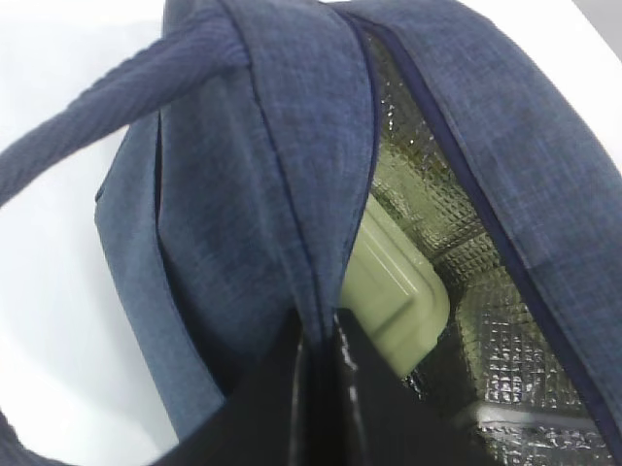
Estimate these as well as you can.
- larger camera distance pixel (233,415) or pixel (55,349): pixel (55,349)
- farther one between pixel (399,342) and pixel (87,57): pixel (87,57)
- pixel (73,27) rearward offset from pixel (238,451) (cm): 27.3
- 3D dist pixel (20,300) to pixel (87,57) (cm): 17.0
